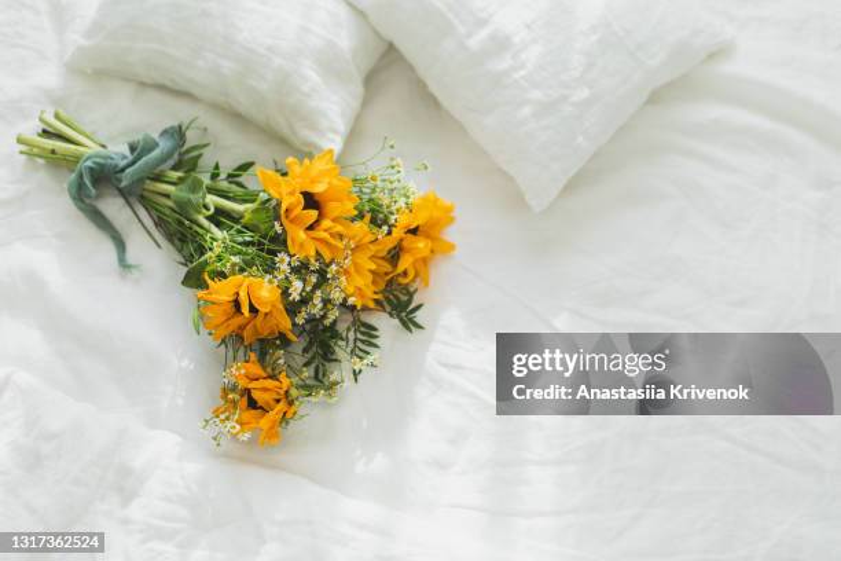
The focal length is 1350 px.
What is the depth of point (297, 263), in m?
1.32
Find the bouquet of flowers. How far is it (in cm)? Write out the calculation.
Position in the image: (268, 259)
Edge pixels: (21, 135), (412, 329)
Span in pixels = √((412 - 21)² + (329 - 135)²) = 436 px
True span ≈ 44.0 cm
Distance = focal length × true span / span in pixels = 1350 × 44.0 / 436 = 136.2 cm
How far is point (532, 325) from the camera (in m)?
1.41
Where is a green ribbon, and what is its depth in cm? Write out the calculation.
Position in the image: (121, 178)
Edge pixels: (87, 216), (172, 125)
Span in pixels = √((172 - 87)² + (216 - 125)²) = 125 px
True span ≈ 12.9 cm
Distance = focal length × true span / span in pixels = 1350 × 12.9 / 125 = 139.3 cm
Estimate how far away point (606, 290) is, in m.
1.41
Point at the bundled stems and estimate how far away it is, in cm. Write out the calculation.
Position in the image: (83, 143)
Edge pixels: (19, 135), (239, 217)
Span in pixels = √((239 - 19)² + (217 - 135)²) = 235 px
True span ≈ 24.5 cm
Distance = focal length × true span / span in pixels = 1350 × 24.5 / 235 = 140.7 cm
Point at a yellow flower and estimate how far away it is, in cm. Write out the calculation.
Position in the image: (312, 204)
Edge pixels: (297, 160), (330, 260)
Span in pixels = √((330 - 297)² + (260 - 160)²) = 105 px
True span ≈ 10.3 cm
Distance = focal length × true span / span in pixels = 1350 × 10.3 / 105 = 132.4 cm
